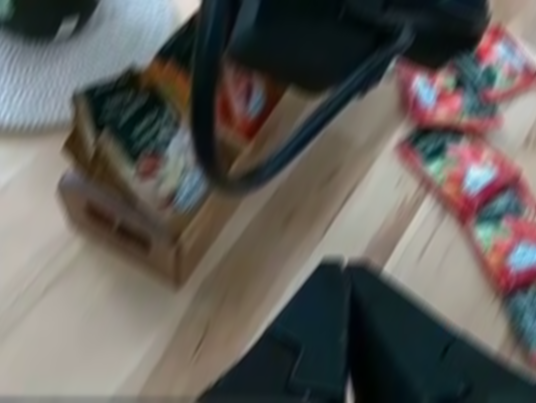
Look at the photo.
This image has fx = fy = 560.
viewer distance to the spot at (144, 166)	0.297 meters.
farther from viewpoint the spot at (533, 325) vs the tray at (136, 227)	The spot at (533, 325).
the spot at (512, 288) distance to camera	0.356 meters.
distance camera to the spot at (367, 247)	0.361 meters.
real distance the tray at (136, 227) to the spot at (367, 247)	0.150 meters.
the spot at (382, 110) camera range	0.417 meters.
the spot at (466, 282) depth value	0.360 meters.
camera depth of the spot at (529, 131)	0.430 meters.
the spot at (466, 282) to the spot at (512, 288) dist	0.031 meters.
